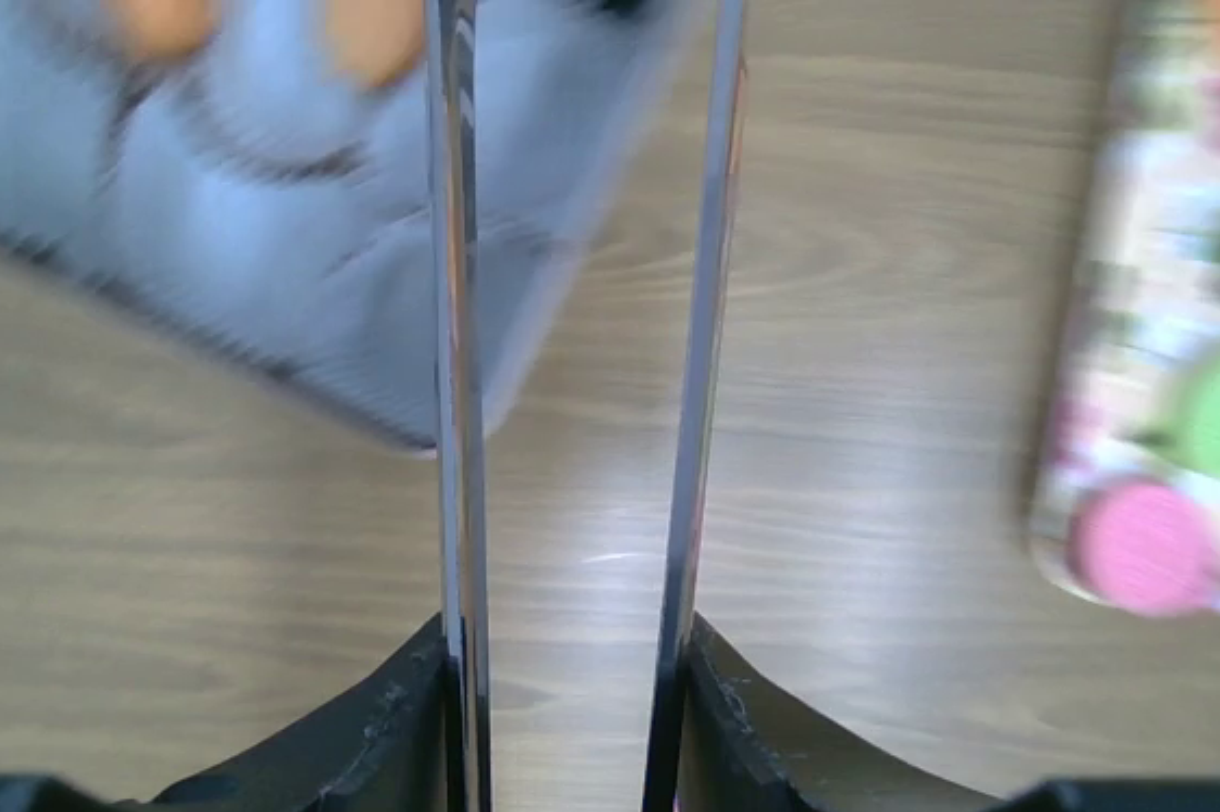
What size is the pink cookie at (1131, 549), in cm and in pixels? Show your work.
Physical span ≈ 5.0 cm
Endpoints: (1075, 549), (1216, 549)
Span in the image = 1216 - 1075 = 141 px
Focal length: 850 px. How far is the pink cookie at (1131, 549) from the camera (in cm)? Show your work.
Distance from the camera = focal length * physical span / span in the image = 850 * 5.0 / 141 = 30.1 cm
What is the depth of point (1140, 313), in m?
0.277
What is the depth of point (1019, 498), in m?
0.299
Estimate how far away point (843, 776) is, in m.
0.078
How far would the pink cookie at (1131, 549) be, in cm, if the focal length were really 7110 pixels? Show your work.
Distance from the camera = focal length * physical span / span in the image = 7110 * 5.0 / 141 = 252.1 cm
